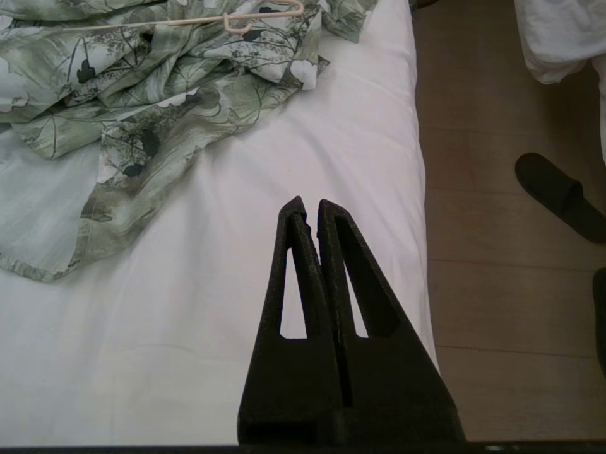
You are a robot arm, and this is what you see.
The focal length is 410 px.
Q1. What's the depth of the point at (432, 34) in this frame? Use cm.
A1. 134.5 centimeters.

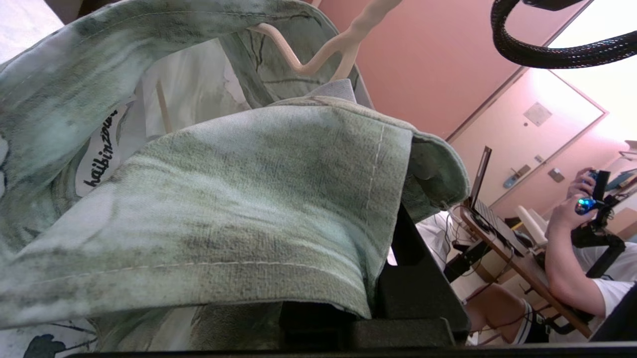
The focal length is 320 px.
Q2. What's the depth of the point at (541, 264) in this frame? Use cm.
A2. 122.9 centimeters.

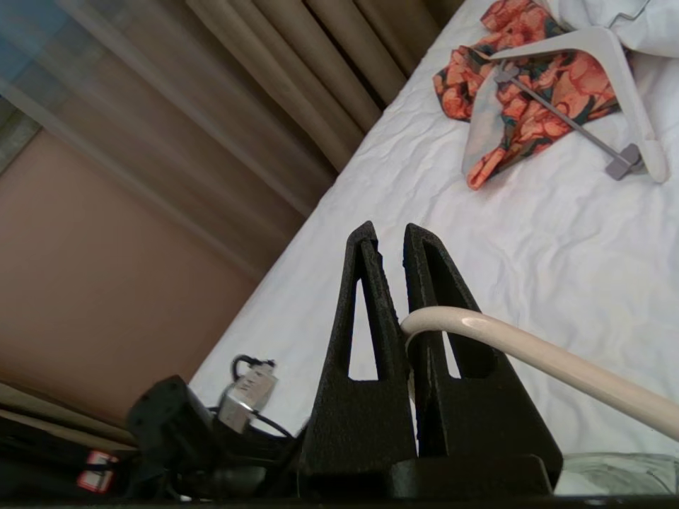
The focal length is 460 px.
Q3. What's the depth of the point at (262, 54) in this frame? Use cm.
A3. 142.0 centimeters.

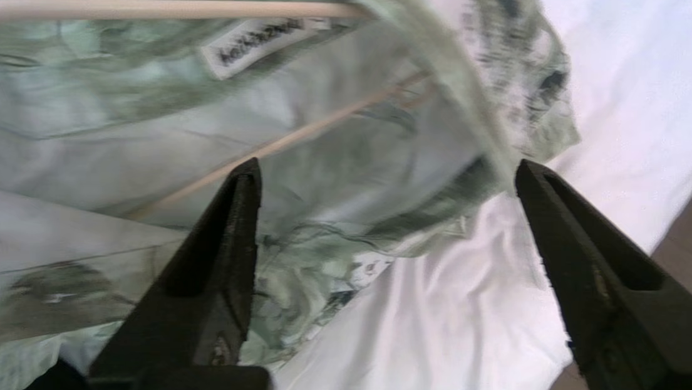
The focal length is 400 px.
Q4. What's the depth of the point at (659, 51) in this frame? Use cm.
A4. 41.5 centimeters.

